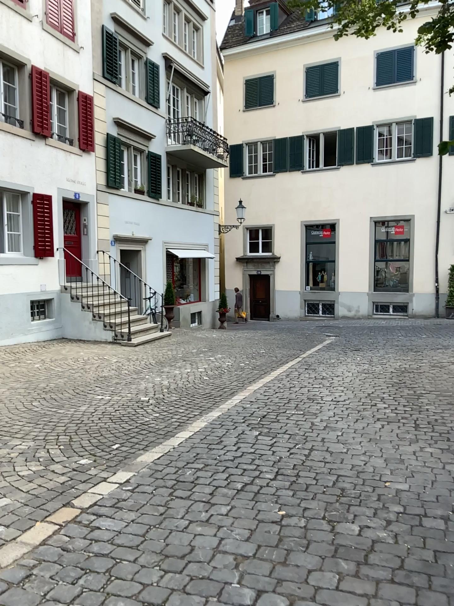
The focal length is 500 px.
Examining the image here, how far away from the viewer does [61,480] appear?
11.1ft

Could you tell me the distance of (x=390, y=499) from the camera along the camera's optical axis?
3.08 m

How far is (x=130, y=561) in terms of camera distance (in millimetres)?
2412

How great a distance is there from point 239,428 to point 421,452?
156 centimetres

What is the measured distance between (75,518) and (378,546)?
65.4 inches

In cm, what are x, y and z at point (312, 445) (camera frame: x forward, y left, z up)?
(411, -69, -117)

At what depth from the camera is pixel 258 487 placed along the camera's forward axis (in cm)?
328

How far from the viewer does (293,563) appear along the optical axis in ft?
7.81

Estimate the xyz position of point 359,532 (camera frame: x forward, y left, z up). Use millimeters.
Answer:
(2682, -701, -1232)

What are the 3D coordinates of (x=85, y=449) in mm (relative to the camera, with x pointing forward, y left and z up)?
(3990, 1133, -1177)

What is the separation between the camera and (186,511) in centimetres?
294

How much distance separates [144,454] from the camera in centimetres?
394

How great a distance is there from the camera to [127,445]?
414cm

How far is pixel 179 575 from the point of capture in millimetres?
2285
